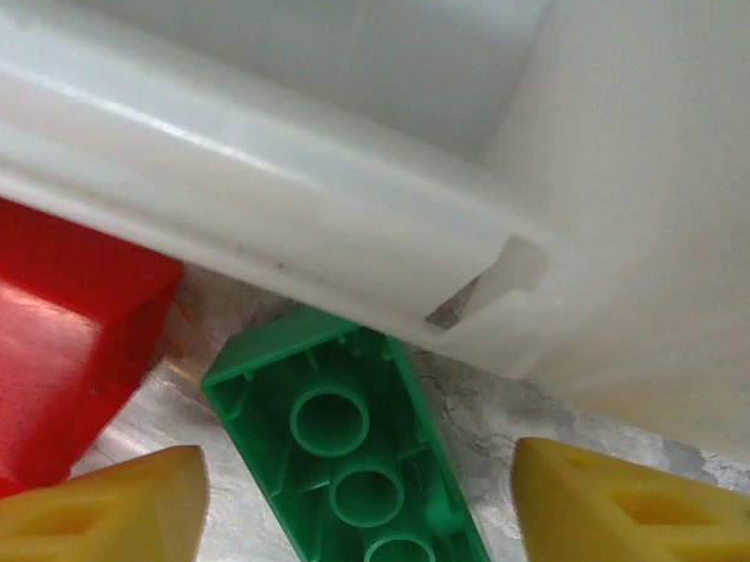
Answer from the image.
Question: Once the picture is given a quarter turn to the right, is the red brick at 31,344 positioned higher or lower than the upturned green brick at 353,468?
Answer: higher

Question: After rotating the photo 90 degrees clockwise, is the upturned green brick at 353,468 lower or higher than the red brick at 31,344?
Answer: lower

